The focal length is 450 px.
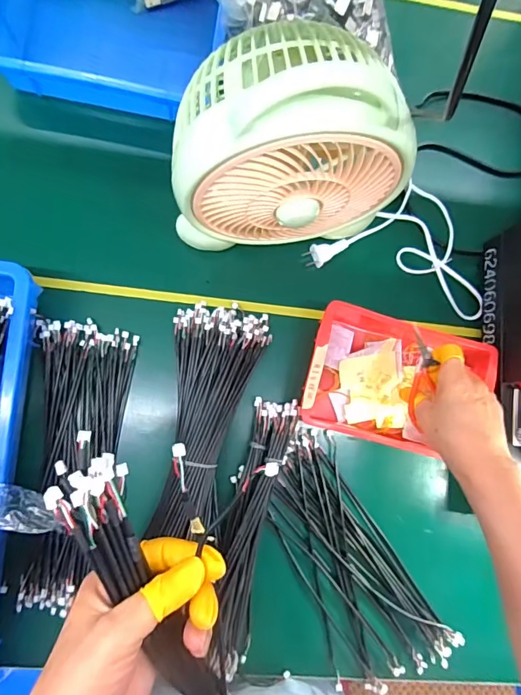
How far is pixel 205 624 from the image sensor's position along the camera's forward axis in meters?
0.240

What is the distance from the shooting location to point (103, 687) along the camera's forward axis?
0.214 meters

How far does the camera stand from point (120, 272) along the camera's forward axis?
2.197 ft

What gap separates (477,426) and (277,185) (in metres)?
0.267

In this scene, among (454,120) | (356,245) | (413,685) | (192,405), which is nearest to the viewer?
(192,405)

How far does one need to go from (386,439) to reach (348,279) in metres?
0.188

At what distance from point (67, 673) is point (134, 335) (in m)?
0.332

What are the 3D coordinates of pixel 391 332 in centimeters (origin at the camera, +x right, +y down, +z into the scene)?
(15.1, -1.7, 51.8)

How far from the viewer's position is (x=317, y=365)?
1.520ft

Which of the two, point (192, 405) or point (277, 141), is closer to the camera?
point (277, 141)

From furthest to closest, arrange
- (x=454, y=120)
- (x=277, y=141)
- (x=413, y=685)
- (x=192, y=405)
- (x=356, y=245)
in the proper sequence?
(x=413, y=685), (x=454, y=120), (x=356, y=245), (x=192, y=405), (x=277, y=141)

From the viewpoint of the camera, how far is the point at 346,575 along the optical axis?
0.495 metres

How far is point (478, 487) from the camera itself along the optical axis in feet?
1.216

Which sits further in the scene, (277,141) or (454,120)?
(454,120)

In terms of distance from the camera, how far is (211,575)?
0.814ft

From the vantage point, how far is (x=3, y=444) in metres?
0.407

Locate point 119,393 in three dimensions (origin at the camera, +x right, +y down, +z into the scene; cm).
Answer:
(-15.4, 5.0, 49.2)

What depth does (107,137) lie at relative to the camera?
609mm

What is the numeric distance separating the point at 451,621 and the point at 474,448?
263 millimetres

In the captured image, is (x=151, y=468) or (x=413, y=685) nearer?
(x=151, y=468)

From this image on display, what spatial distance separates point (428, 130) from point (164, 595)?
0.627m

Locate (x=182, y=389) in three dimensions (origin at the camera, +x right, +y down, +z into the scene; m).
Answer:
(-0.084, 0.045, 0.485)

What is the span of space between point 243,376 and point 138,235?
0.291 m
